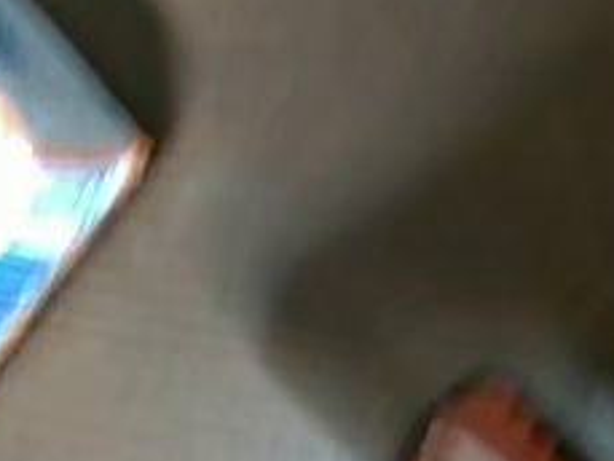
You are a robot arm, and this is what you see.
Q1. How far away from the viewer does the spot at (113,14) sit?
A1. ~123 mm

Q2. What distance is there between the spot at (347,44) and the spot at (357,229)?
A2. ~22 mm

Q3. Would you say the spot at (470,328) lies more than 200 mm from where the camera is? (Y/N)
A3. N

Q4. From this vantage point, how far off is the spot at (357,229)?
A4. ~107 mm

Q5. Where along the depth axis is the spot at (451,341), counting from the camera?
A5. ~102 mm

